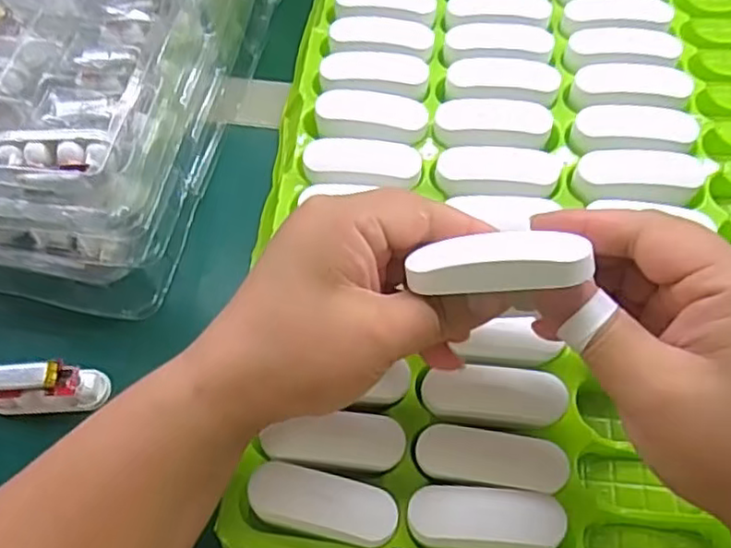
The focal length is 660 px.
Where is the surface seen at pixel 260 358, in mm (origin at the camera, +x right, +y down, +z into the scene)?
(-37, 30, 232)

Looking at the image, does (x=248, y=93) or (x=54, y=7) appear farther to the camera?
(x=248, y=93)

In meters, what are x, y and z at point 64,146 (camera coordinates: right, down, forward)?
(-0.151, -0.064, 0.324)

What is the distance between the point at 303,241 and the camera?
0.238m

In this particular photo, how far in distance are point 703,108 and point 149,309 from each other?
1.133 feet

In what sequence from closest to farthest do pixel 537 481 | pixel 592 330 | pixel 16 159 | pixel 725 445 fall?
pixel 725 445, pixel 592 330, pixel 537 481, pixel 16 159

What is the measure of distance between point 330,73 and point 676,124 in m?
0.198

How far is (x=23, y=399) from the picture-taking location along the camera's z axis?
1.094ft

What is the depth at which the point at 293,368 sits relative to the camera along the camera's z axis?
23.1 centimetres

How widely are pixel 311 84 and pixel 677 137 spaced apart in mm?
211

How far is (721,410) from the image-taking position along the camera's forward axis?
212 millimetres

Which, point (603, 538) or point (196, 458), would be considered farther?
point (603, 538)

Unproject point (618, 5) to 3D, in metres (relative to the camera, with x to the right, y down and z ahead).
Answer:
(0.158, -0.168, 0.419)

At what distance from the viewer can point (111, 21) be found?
0.403 meters

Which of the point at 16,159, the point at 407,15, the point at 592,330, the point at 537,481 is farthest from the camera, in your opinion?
the point at 407,15

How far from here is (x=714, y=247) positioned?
8.89 inches

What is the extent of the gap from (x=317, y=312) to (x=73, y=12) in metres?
0.281

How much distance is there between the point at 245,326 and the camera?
237mm

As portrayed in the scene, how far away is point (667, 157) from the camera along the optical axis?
369 millimetres

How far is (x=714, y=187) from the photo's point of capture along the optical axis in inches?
15.00

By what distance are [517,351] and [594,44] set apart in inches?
7.80

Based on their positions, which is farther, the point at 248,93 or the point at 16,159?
the point at 248,93

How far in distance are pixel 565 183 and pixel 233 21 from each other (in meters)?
0.230
